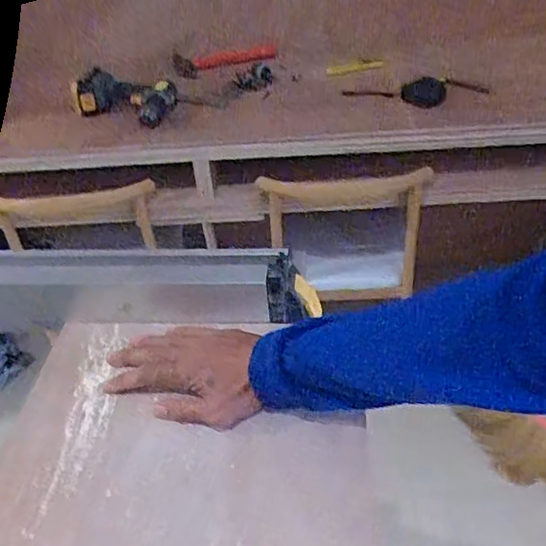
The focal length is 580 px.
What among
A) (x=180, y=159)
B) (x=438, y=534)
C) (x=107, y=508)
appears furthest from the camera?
(x=438, y=534)

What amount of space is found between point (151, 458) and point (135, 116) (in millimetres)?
853

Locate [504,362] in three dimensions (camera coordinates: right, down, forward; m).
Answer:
(0.157, 0.061, 0.393)

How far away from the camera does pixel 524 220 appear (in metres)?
1.423

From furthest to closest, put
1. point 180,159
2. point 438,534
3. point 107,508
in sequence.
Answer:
point 438,534 > point 180,159 > point 107,508

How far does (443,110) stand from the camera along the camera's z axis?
1.214m

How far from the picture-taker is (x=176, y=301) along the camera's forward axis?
644 millimetres

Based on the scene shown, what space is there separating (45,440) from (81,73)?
0.886 meters

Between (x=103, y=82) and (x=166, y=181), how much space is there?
0.240 metres

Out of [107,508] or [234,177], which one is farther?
[234,177]

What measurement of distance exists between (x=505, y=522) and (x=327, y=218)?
823 millimetres

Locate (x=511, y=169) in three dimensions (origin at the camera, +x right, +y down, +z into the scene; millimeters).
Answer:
(510, -223, 1238)

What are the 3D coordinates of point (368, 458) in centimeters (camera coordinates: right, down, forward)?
(22.5, 43.7, 136.2)

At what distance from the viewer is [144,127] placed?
1204 millimetres

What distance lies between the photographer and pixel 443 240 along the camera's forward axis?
57.51 inches

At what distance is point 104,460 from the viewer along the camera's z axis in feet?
1.750

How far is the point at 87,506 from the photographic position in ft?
1.640

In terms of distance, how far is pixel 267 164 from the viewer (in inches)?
48.04

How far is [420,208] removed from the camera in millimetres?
1326

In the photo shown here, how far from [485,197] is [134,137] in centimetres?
79.0

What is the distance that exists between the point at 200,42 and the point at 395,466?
3.520 feet

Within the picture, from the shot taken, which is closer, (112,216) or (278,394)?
(278,394)

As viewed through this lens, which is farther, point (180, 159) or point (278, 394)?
point (180, 159)
